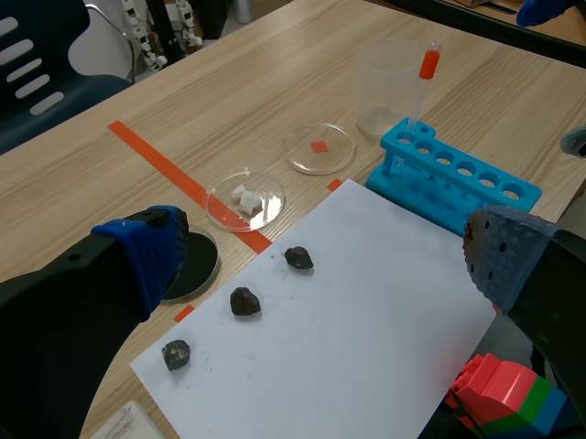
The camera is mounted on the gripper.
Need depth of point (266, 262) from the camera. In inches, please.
Estimated at 14.3 in.
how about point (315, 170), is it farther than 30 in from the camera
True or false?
false
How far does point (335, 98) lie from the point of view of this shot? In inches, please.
I'd estimate 20.6 in.
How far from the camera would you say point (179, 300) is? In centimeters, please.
It's about 34.2 cm away.
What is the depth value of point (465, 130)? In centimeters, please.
46.6 cm.
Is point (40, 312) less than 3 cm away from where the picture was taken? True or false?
false
